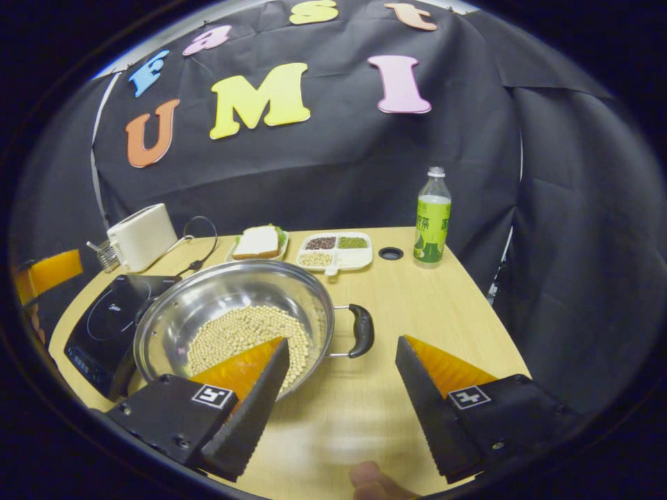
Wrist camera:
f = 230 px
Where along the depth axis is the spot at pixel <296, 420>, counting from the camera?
about 0.165 m
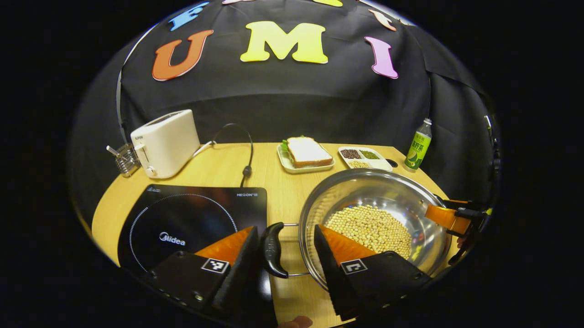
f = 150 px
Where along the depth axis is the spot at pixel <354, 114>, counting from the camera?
about 0.572 m
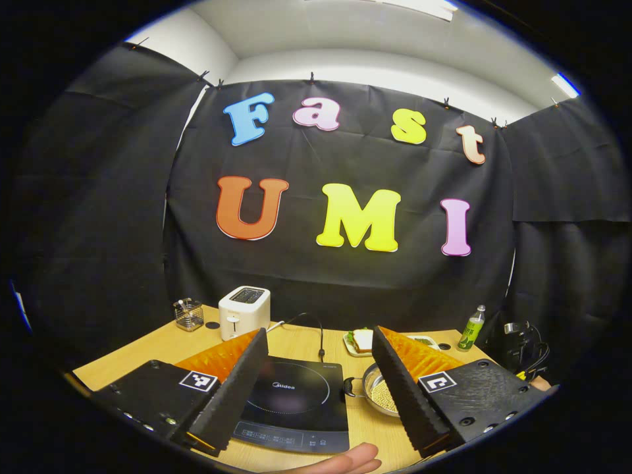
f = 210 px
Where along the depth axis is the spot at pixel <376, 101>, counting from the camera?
about 0.904 m
